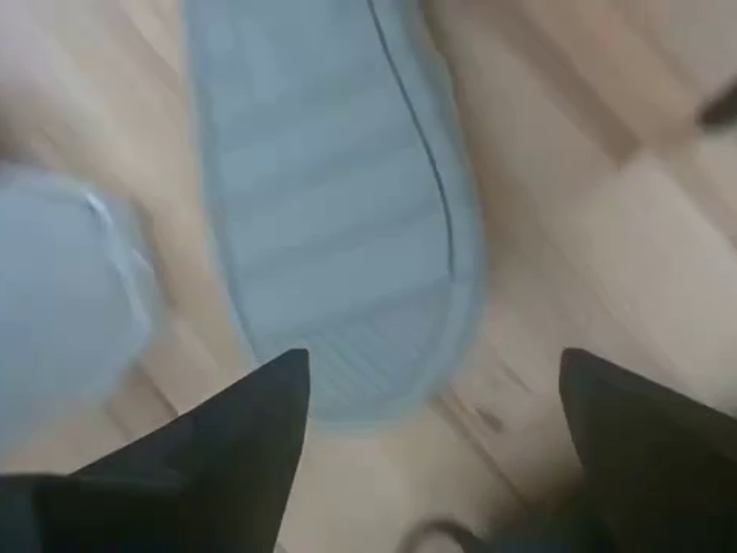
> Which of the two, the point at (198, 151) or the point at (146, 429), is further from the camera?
point at (146, 429)
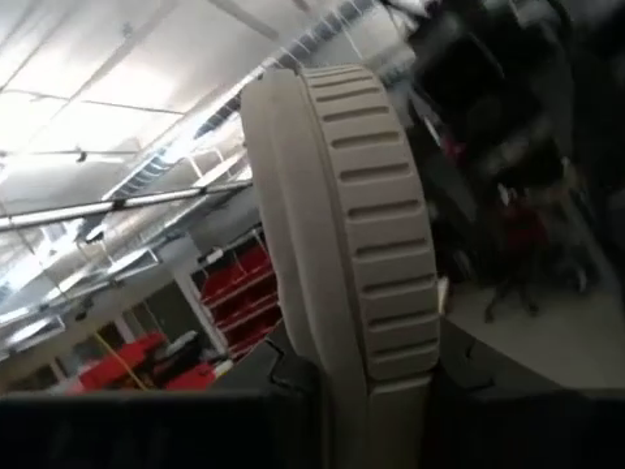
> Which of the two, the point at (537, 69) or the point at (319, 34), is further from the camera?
point at (319, 34)
